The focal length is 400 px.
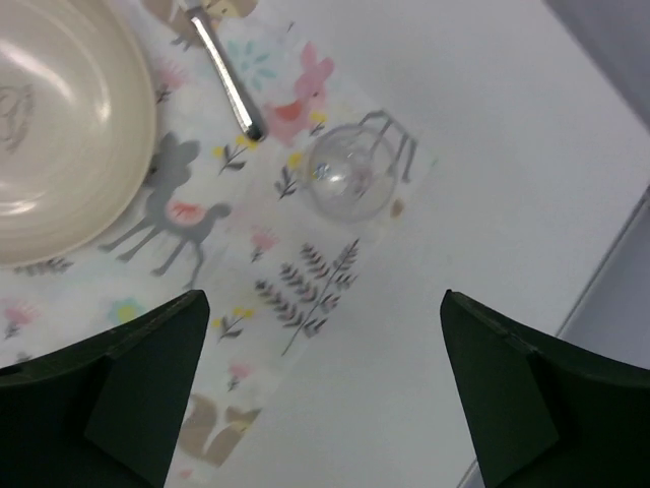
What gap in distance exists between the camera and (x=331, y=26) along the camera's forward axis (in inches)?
12.02

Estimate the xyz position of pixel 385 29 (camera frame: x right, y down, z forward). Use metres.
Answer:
(0.051, -0.170, 0.319)

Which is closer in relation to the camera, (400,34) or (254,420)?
(400,34)

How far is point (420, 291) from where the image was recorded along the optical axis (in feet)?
1.242

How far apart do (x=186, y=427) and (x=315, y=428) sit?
11.6 cm

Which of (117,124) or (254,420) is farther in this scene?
(254,420)

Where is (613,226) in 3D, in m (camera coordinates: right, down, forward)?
(0.328, -0.018, 0.443)

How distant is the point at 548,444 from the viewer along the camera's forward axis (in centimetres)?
7.4

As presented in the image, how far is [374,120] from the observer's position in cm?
33.1

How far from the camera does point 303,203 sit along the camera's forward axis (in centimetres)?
32.5

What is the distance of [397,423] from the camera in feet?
1.316

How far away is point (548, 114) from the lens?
1.265 ft

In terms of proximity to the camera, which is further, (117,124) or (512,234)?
(512,234)

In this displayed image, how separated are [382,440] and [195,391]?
195 mm

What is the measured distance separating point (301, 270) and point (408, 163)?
0.433ft

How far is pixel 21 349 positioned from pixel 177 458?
0.149 m

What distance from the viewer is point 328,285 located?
347mm

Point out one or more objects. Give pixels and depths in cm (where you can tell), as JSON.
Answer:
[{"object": "placemat", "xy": [305, 284], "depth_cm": 34.0}, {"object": "plate", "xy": [61, 122], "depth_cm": 26.2}, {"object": "clear glass", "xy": [350, 185]}, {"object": "knife", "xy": [225, 77], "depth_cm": 28.8}]
